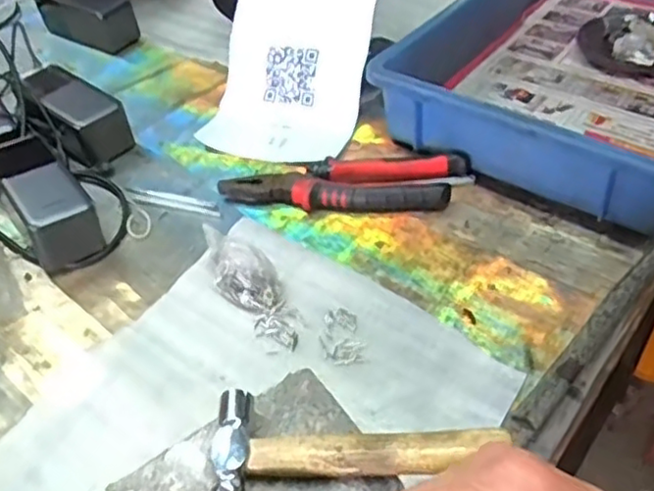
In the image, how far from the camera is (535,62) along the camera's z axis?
748mm

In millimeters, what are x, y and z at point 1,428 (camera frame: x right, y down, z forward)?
(-219, 123, 453)

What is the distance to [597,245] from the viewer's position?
0.543m

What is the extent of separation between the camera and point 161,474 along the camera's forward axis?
0.355 metres

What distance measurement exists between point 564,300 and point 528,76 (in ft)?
1.044

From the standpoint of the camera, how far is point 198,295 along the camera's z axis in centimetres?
52.9

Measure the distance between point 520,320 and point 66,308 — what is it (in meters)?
0.345

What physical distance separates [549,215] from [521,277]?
0.264 feet

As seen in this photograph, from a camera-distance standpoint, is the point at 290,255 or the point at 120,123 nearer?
the point at 290,255

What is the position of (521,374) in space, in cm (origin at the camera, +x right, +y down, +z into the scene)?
(13.2, 8.8, 45.3)

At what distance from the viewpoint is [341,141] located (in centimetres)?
67.1

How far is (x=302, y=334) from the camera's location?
0.495 m

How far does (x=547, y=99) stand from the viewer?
0.688 m

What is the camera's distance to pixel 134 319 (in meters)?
0.512

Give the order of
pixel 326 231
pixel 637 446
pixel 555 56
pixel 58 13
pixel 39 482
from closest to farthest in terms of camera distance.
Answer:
pixel 39 482
pixel 326 231
pixel 555 56
pixel 58 13
pixel 637 446

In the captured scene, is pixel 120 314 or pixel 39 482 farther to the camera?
pixel 120 314

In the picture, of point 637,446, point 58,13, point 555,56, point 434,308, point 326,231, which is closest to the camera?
point 434,308

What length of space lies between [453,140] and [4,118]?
1.368 ft

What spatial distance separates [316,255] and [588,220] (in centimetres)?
22.6

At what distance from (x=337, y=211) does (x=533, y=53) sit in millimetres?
340

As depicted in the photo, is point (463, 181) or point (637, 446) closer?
point (463, 181)

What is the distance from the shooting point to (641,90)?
69.7cm

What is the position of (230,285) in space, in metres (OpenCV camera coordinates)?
(-0.074, 0.031, 0.517)
